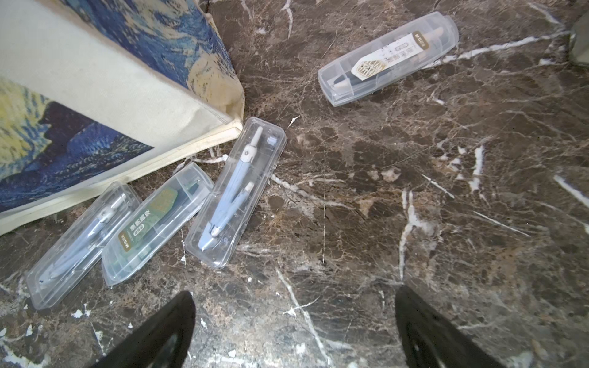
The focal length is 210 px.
Only counting the approach direction, the frosted case @ (x=175, y=202) is forward of the fingertip plane by eleven centimetres.
Projected onto the approach axis, the distance from the fingertips to the marble @ (x=428, y=187) comes to ten centimetres.
To bring the tool in line with the marble @ (x=428, y=187), nudge it right.
Seen from the wrist camera, the frosted case @ (x=175, y=202) is offset from the fingertips by twelve centimetres to the left.
